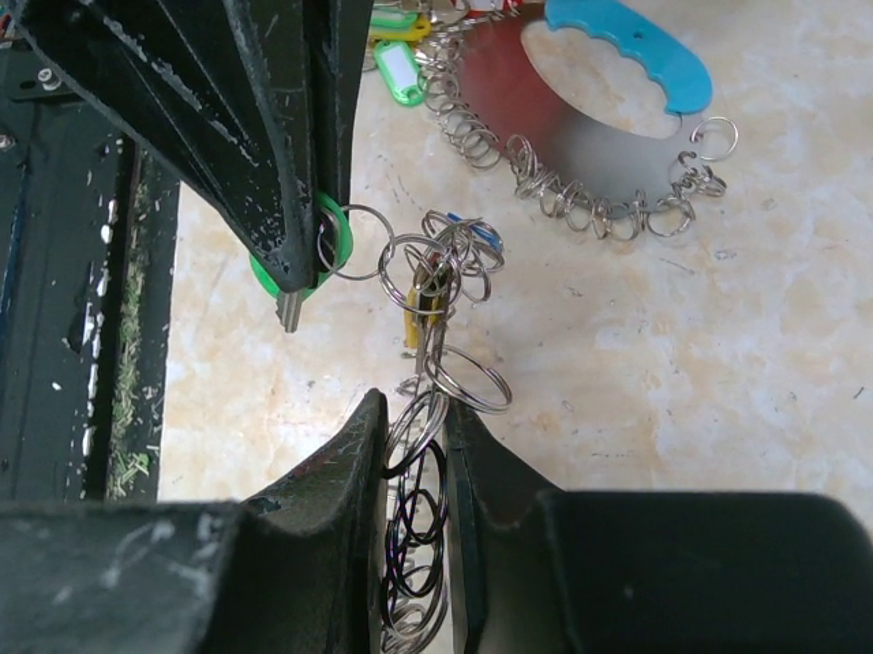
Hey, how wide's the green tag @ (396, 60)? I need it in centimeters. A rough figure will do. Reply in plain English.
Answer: It measures about 2 cm.
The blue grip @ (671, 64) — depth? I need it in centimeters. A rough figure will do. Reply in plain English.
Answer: Approximately 31 cm.
